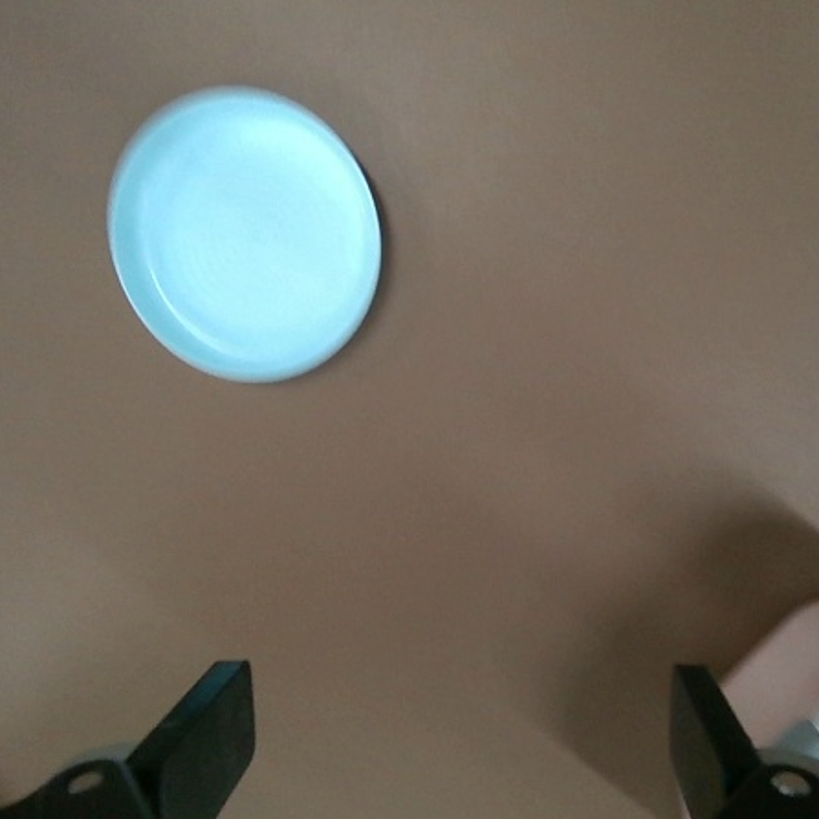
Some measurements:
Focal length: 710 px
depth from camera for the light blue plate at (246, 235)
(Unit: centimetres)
48.7 centimetres from the camera.

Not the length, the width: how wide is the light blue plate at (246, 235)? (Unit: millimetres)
My estimate is 185 millimetres.

